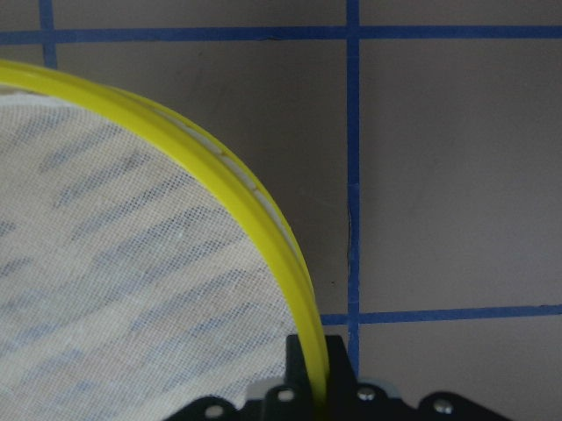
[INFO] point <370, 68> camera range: 325 mm.
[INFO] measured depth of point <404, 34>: 322 mm.
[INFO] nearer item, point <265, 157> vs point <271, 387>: Point <271, 387>.
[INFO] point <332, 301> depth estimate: 353 mm.
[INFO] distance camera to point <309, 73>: 323 mm.
